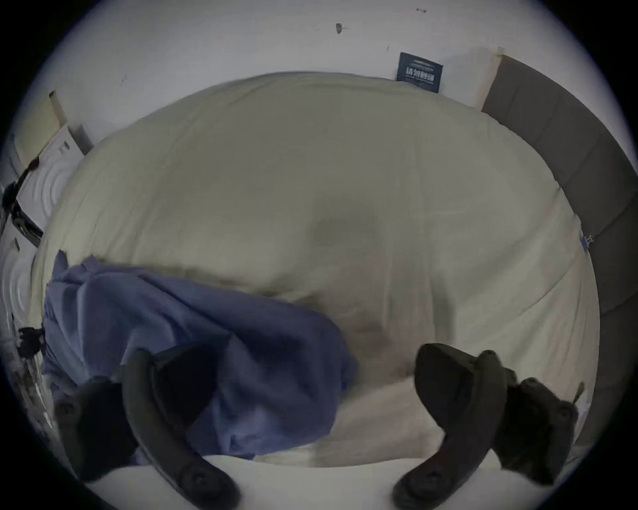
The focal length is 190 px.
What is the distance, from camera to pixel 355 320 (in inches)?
3.96

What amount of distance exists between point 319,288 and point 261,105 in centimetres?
30.0

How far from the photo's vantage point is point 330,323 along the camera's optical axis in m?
0.100

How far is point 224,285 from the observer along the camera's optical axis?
108 millimetres

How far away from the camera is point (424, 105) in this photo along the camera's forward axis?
26.6 centimetres

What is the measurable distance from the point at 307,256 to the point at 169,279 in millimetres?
102

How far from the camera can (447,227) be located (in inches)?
5.03

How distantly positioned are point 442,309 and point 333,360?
75 millimetres

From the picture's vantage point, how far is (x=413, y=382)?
8.4 cm

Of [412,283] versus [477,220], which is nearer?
[412,283]

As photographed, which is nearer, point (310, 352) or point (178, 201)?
point (310, 352)

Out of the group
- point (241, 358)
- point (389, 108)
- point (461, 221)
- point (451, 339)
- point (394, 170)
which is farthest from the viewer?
point (389, 108)

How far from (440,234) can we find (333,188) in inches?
3.55

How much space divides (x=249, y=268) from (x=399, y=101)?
0.392m

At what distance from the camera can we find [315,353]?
0.287 feet

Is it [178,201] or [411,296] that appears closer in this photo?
[411,296]

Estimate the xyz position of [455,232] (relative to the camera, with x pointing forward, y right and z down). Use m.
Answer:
(0.126, 0.110, -0.018)

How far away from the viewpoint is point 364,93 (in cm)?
26.7

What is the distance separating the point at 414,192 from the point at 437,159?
80mm

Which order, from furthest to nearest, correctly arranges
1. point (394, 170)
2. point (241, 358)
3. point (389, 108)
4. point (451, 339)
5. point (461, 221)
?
point (389, 108) > point (394, 170) > point (461, 221) > point (451, 339) > point (241, 358)

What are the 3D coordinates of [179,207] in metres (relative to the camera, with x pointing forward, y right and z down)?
(0.134, -0.123, -0.043)

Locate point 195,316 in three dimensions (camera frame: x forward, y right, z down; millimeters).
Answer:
(80, -63, 31)

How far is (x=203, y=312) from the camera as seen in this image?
0.270 feet
